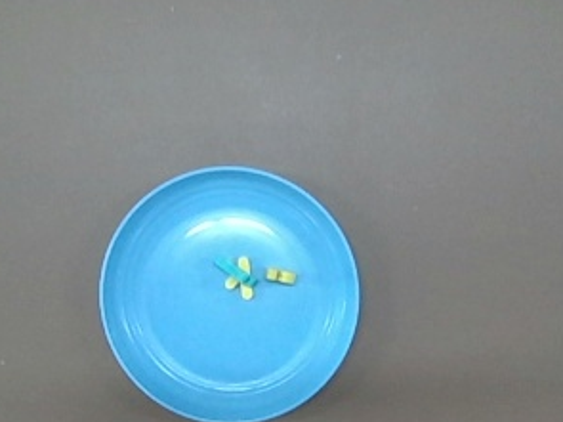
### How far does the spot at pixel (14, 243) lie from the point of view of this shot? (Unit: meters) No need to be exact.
About 0.58 meters

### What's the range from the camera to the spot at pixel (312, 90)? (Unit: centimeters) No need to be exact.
About 59 centimeters

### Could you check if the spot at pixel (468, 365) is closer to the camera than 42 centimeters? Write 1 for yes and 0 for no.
0

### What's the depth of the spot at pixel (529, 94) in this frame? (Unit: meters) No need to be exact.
About 0.59 meters

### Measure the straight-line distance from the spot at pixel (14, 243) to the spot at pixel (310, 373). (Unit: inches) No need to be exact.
About 10 inches

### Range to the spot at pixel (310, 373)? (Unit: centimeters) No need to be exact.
About 57 centimeters

